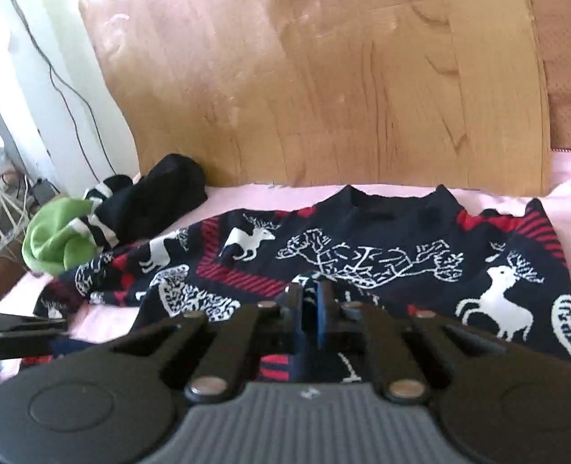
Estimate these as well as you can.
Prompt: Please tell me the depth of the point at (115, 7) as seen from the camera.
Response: Looking through the camera, the point at (115, 7) is about 17 inches away.

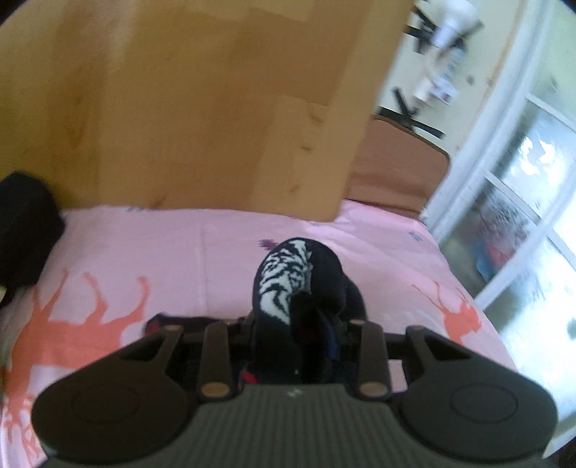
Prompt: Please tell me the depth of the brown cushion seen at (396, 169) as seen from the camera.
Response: Looking through the camera, the brown cushion seen at (396, 169) is about 22 inches away.

